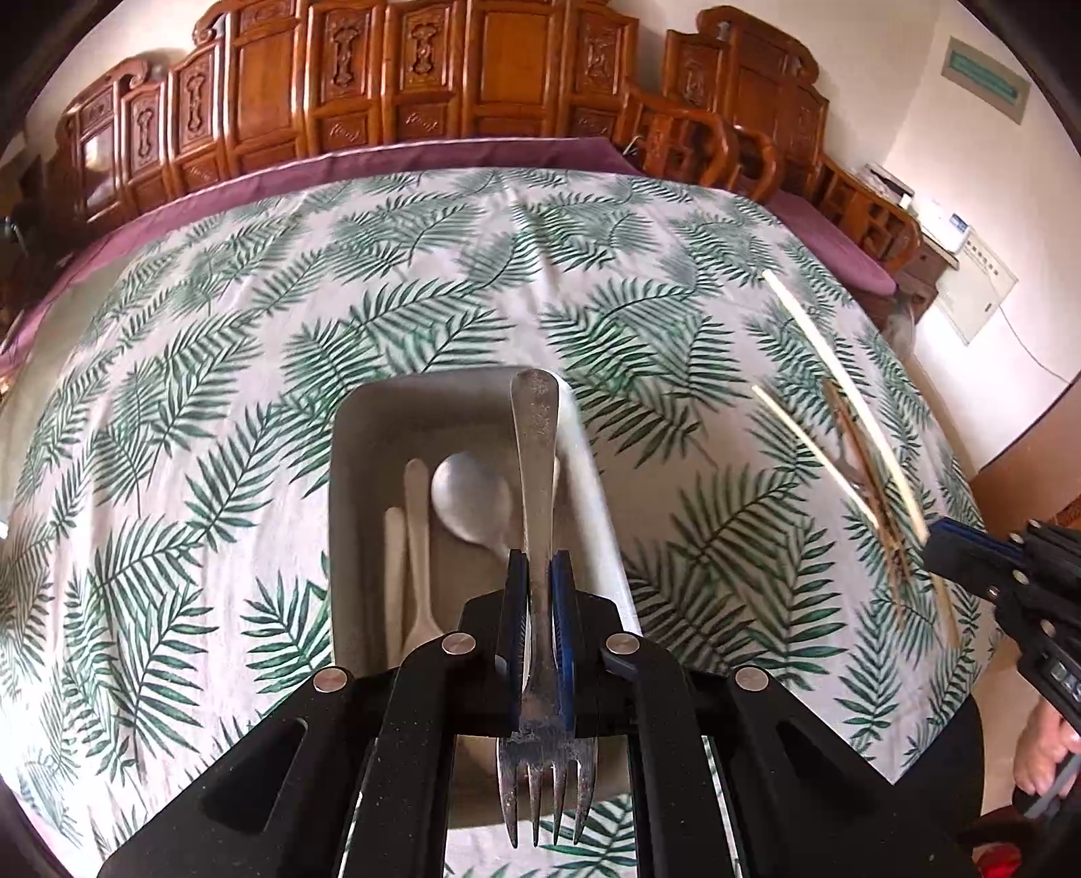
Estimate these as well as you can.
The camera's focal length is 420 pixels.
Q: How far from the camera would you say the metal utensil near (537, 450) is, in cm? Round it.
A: 14 cm or so.
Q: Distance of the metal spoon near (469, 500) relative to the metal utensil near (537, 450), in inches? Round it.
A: Estimated: 3 in.
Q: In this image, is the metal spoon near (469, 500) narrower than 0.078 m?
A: yes
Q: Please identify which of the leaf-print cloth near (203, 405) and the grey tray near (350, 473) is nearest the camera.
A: That would be the grey tray.
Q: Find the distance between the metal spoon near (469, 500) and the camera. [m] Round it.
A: Depth: 0.22 m.
